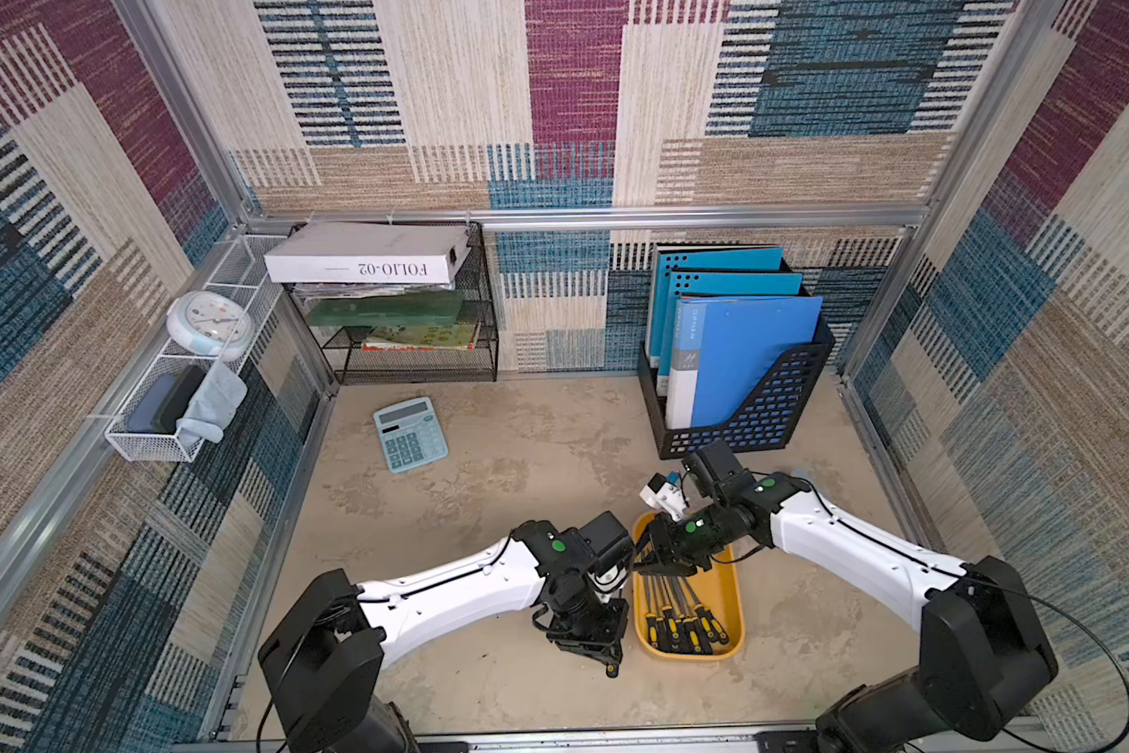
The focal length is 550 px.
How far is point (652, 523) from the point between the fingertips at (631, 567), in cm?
8.7
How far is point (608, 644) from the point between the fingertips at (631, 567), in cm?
15.9
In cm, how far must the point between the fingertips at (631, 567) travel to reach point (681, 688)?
20.4
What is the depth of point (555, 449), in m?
1.111
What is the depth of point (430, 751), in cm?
76.6
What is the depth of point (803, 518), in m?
0.581
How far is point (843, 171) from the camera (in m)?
0.922
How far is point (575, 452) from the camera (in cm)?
110.0
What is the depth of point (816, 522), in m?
0.571
